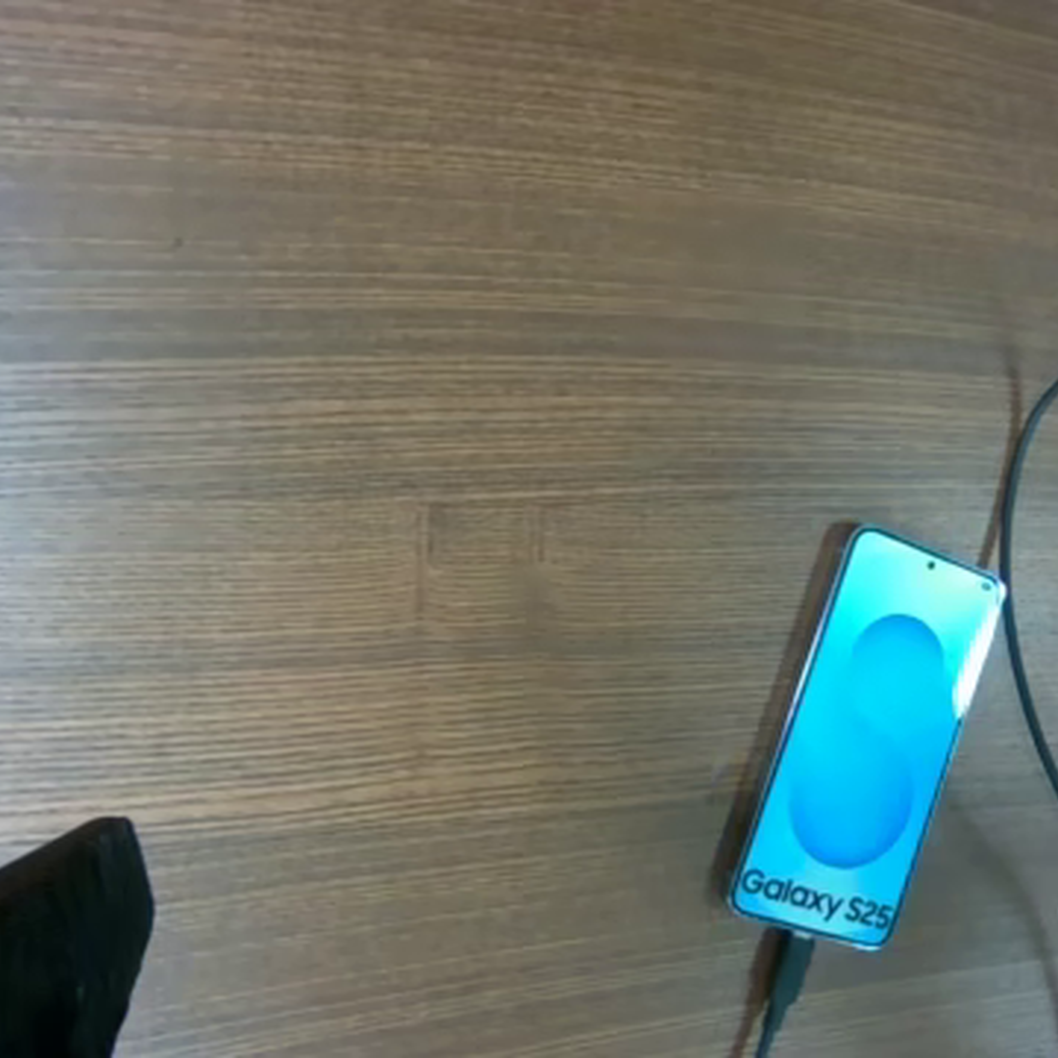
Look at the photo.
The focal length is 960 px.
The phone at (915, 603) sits 35.1 centimetres from the camera.
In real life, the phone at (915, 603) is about 14.6 centimetres long.
